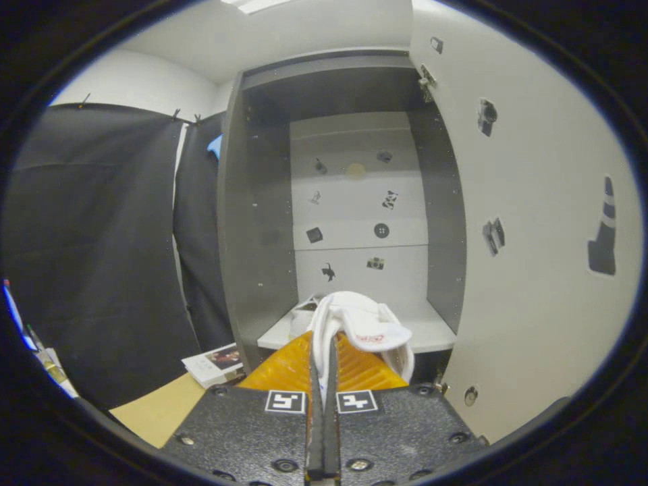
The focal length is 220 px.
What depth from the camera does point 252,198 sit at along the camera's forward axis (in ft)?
1.228

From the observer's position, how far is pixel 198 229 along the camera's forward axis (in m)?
0.841

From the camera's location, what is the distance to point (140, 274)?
650 millimetres

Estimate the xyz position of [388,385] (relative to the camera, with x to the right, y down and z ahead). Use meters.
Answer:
(0.030, 0.073, 0.073)

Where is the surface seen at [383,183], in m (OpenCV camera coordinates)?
(0.151, -0.173, 0.517)

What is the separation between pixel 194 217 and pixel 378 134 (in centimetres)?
82.6

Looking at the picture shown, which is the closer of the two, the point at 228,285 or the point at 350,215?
the point at 228,285

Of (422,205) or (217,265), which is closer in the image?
(422,205)

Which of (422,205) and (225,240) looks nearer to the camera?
(225,240)

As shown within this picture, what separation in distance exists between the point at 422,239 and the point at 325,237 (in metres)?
0.246

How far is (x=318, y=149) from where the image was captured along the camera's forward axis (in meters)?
0.549

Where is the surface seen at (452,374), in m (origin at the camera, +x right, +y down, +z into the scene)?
(0.189, 0.216, 0.213)

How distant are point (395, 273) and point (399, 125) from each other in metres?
0.460

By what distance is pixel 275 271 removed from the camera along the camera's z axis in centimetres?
45.4

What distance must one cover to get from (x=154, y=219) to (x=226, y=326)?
0.633 meters

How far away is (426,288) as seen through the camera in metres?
0.497

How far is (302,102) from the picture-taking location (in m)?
0.427

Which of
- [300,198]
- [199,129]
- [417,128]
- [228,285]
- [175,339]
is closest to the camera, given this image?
[228,285]

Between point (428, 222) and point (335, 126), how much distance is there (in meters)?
0.392

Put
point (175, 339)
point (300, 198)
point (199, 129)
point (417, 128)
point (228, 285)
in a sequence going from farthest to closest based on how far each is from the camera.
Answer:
point (199, 129) → point (175, 339) → point (300, 198) → point (417, 128) → point (228, 285)

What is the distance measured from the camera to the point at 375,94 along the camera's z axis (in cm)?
38.9

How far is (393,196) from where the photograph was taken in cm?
51.2

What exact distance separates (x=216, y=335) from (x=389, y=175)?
100.9cm
